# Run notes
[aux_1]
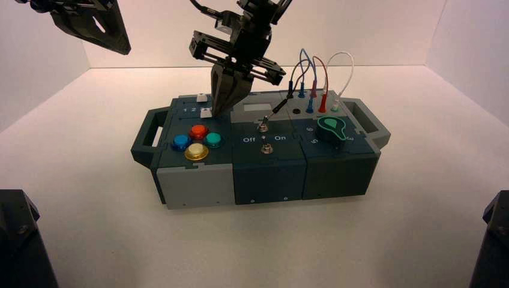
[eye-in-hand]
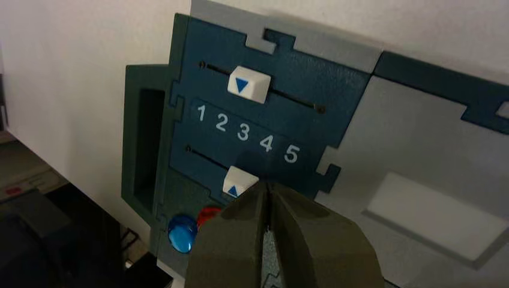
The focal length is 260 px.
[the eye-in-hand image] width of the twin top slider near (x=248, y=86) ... 2.0 centimetres
